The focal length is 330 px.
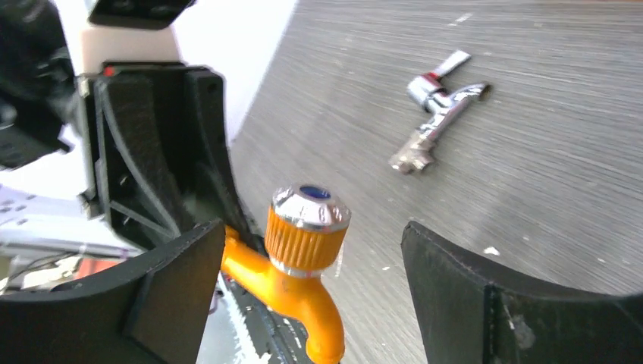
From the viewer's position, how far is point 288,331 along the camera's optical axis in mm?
422

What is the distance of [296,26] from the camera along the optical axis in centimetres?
63.9

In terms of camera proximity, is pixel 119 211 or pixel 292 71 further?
pixel 292 71

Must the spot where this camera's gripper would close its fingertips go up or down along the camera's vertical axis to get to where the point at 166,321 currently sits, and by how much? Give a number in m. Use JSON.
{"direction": "down", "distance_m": 0.020}

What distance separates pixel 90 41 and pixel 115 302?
15.4 cm

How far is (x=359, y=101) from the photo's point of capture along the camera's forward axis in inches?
17.07

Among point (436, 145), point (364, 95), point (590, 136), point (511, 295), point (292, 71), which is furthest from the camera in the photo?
point (292, 71)

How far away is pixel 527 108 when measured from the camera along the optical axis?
0.27m

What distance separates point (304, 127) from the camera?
20.55 inches

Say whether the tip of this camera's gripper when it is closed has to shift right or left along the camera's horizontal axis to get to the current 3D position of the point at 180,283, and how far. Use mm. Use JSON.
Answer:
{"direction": "left", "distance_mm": 39}

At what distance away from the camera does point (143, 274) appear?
84 mm

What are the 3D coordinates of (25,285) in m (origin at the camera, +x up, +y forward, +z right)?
(-0.177, 0.578, -0.521)

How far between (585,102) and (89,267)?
2.577ft

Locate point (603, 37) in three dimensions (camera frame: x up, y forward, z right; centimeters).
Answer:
(11.0, 24.0, 21.1)

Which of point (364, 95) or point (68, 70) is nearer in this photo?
point (68, 70)

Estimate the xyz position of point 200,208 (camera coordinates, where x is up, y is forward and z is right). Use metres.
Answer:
(-0.015, 0.214, -0.076)

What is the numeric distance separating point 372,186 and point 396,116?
86 mm

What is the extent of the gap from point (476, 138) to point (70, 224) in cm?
50.1

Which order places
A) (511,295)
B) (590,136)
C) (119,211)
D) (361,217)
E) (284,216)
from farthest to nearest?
(361,217) → (590,136) → (119,211) → (284,216) → (511,295)

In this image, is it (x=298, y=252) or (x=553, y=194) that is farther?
(x=553, y=194)

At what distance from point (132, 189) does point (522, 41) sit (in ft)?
1.09

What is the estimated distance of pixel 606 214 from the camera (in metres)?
0.21

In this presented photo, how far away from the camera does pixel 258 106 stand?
0.67 meters

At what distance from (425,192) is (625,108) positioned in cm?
15.7

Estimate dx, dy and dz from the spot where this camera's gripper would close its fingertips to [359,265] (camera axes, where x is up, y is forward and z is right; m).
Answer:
(-0.070, 0.213, 0.049)

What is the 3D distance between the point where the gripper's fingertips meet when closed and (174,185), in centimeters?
8.3

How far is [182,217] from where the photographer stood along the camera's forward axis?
0.18 meters
